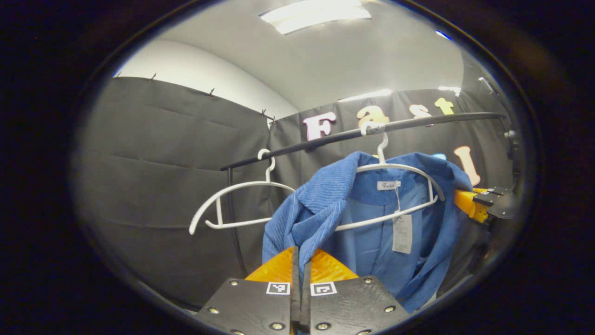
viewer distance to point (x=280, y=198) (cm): 101.4
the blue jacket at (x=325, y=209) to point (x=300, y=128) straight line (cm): 113.7
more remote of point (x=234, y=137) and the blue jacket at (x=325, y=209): point (x=234, y=137)
